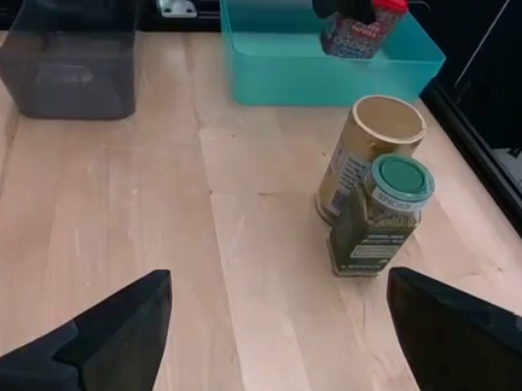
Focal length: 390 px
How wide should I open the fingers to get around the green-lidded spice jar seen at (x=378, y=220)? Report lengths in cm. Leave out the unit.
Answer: 5.1
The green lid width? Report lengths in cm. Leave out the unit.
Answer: 4.2
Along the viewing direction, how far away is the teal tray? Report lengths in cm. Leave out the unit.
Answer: 43.8
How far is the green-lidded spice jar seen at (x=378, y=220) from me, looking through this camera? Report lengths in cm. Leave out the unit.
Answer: 27.3
